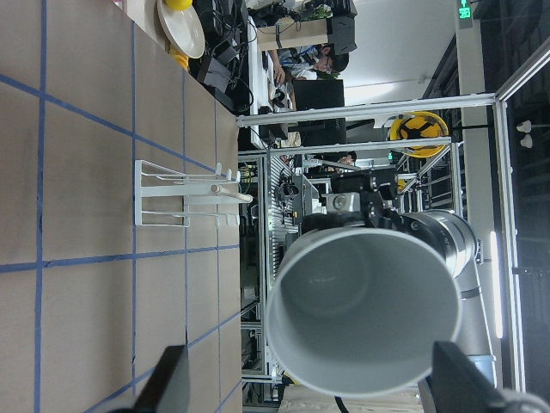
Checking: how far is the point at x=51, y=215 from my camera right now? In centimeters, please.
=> Roughly 56.0cm.
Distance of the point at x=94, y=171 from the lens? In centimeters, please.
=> Roughly 65.6cm.
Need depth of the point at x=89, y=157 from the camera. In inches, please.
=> Roughly 25.4in.
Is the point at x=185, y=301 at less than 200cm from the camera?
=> Yes.
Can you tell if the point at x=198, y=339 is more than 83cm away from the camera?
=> Yes.
